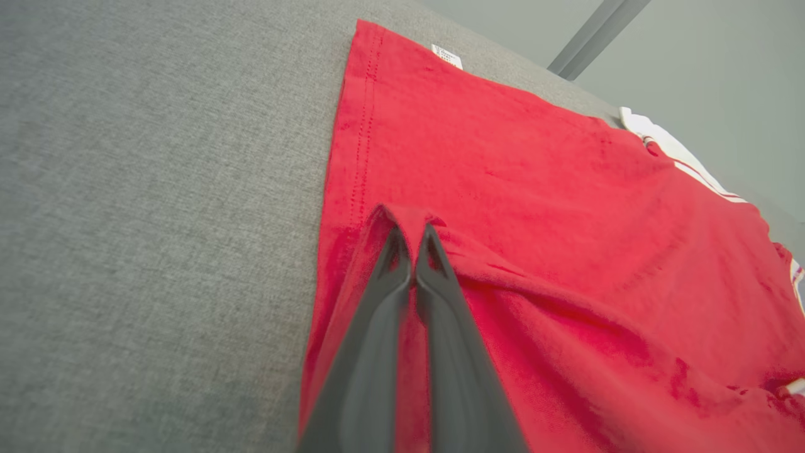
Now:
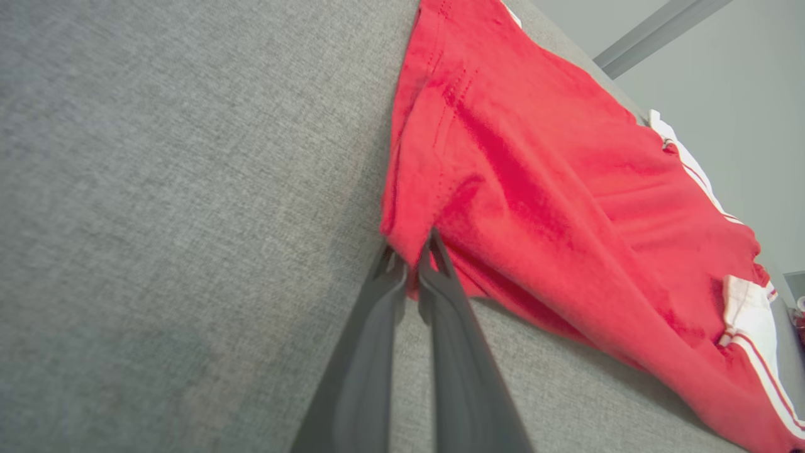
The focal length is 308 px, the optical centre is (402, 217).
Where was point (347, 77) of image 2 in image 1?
[245, 195]
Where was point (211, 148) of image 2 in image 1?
[92, 329]
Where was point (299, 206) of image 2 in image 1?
[197, 368]
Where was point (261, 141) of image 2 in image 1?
[148, 303]
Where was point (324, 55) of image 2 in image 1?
[216, 178]
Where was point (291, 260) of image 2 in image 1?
[194, 435]
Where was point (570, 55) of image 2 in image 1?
[513, 77]
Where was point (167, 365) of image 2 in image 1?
out of view
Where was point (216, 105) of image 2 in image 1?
[95, 277]
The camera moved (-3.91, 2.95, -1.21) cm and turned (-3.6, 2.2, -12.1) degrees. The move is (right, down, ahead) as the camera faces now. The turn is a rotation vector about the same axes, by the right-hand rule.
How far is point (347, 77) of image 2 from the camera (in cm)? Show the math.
Match in image 1: (245, 195)
Lens distortion: small
With the camera's turn undone = (245, 195) rotated by (3.6, -2.2, 12.1) degrees = (239, 140)
Parallax in x = 239 - 347 = -108 px
Pixels from centre = 239 - 402 = -163 px
Depth = (focal length * move right - pixels from centre * move ahead) / parallax = (308 * (-3.91) - (-163) * (-1.21)) / (-108) = (-1204.28 - 197.23) / (-108) = -1401.51 / (-108) = 13.0 cm
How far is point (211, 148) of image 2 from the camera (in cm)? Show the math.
Match in image 1: (92, 329)
Lens distortion: too large to triangulate
Depth by eye ≈ 9.6 cm
